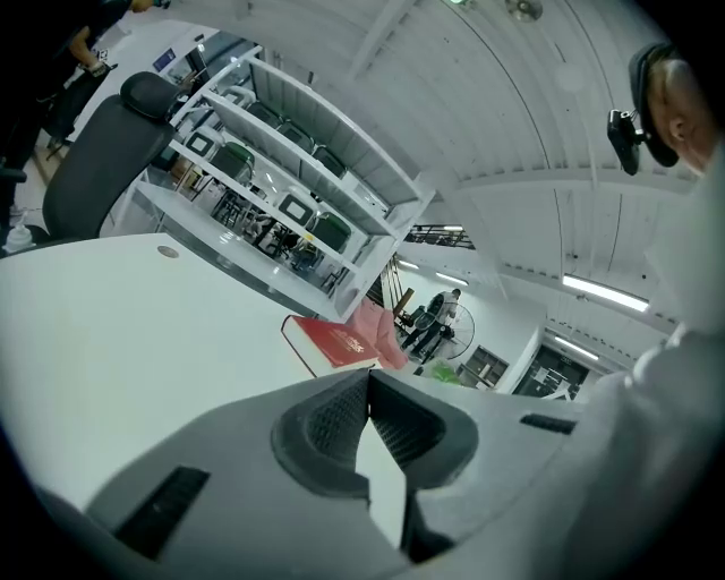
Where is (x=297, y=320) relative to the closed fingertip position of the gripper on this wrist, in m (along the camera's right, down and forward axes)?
(-0.162, 0.024, 0.259)

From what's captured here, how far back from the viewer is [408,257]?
18.291 ft

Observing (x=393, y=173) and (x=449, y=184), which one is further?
(x=449, y=184)

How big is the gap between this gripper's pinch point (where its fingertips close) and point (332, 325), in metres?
0.40

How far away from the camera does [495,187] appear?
58.23 inches

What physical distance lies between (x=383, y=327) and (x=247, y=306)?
1.66 metres

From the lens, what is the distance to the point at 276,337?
1.125 ft

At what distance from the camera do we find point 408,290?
178.26 inches

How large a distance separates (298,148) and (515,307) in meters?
4.64

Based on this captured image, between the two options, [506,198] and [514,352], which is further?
[514,352]

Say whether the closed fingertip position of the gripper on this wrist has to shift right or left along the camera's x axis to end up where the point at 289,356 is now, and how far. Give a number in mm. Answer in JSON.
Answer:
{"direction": "left", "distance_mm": 159}

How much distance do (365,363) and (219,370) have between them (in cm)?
32.3

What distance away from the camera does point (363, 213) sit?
1328 mm

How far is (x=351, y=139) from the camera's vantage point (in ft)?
3.65

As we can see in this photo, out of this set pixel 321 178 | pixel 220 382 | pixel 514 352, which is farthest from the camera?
pixel 514 352

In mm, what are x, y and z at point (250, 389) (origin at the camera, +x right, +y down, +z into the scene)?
(-155, 140, 186)

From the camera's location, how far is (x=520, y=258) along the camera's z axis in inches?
93.40

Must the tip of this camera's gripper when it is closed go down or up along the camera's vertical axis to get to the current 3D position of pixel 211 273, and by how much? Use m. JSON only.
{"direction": "up", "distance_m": 0.086}

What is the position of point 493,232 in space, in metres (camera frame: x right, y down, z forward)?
(2.134, -0.892, 2.403)

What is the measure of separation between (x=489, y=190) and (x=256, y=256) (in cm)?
253.1

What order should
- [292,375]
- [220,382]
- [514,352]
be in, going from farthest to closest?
[514,352] → [292,375] → [220,382]

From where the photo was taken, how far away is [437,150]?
1.73 m

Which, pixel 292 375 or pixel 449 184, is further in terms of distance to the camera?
pixel 449 184

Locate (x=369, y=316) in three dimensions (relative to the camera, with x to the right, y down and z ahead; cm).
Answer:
(4.9, 33.7, 186.2)

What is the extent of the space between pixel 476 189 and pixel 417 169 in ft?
2.65

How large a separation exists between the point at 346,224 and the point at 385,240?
0.55 metres

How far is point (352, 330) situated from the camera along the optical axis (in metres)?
0.58
